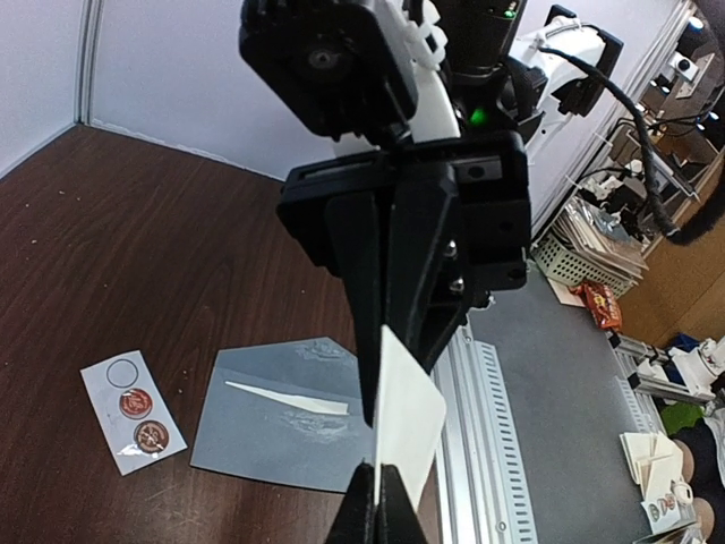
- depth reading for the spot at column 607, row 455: 482 mm
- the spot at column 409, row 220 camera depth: 123 mm
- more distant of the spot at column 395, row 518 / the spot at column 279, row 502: the spot at column 279, row 502
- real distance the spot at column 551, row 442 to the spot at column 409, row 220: 478 mm
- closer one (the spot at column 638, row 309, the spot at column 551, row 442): the spot at column 551, row 442
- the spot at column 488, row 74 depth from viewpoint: 167 mm
